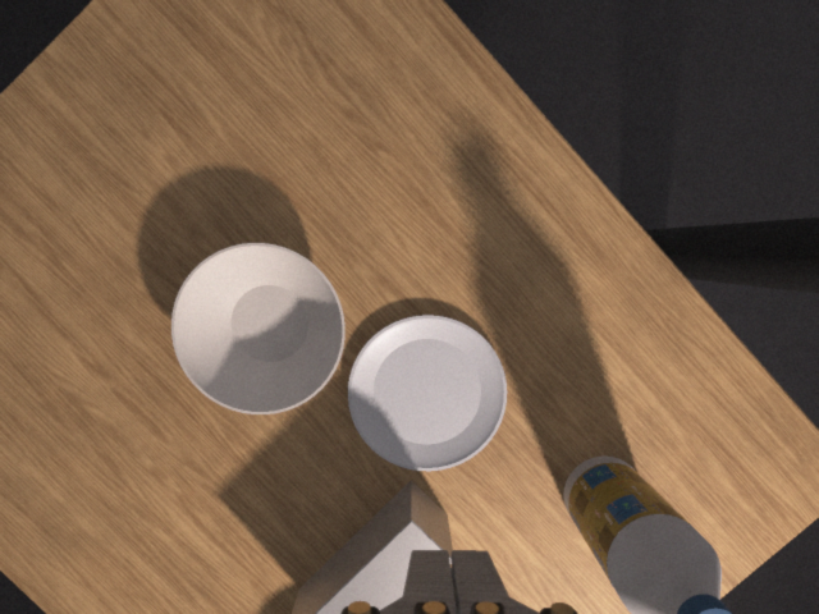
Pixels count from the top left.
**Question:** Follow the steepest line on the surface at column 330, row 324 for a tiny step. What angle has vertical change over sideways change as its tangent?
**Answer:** 49°

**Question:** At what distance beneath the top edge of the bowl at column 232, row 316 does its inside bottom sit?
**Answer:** 3.7 cm

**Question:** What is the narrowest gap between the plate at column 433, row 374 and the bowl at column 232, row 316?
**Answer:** 2.5 cm

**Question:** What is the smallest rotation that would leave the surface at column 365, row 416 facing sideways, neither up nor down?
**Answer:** 69°

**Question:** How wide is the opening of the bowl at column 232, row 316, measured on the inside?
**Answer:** 12.8 cm

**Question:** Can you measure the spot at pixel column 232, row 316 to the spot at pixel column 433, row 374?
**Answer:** 17.3 cm

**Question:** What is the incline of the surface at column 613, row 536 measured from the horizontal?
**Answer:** 90°

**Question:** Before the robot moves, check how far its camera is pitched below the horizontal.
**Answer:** 84°

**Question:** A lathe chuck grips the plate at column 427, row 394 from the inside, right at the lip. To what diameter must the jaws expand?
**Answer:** 12.6 cm

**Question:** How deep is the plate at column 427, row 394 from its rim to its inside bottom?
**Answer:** 0.7 cm

